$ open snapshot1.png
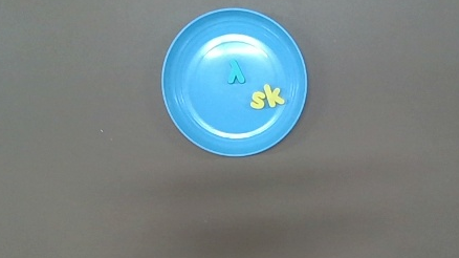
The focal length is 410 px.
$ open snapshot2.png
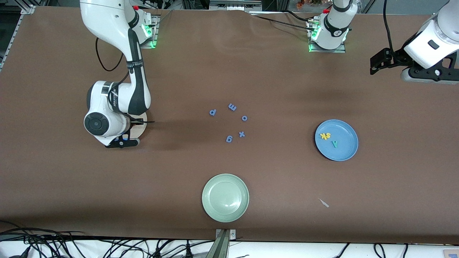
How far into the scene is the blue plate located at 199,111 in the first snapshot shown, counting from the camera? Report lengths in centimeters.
57.2 centimetres
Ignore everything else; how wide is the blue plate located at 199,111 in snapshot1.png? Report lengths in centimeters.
19.8 centimetres
